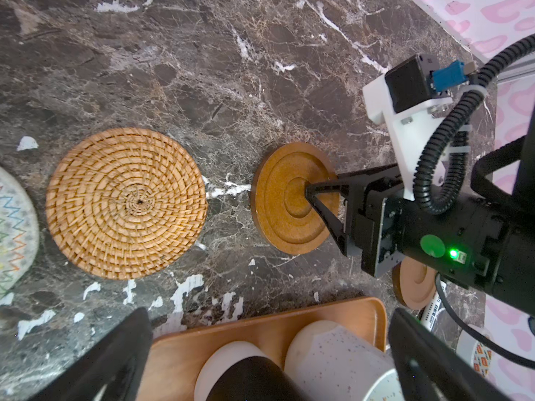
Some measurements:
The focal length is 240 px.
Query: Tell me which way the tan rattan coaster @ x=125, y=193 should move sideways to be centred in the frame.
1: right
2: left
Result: 1: right
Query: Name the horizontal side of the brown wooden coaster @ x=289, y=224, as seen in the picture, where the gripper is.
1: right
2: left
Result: 2: left
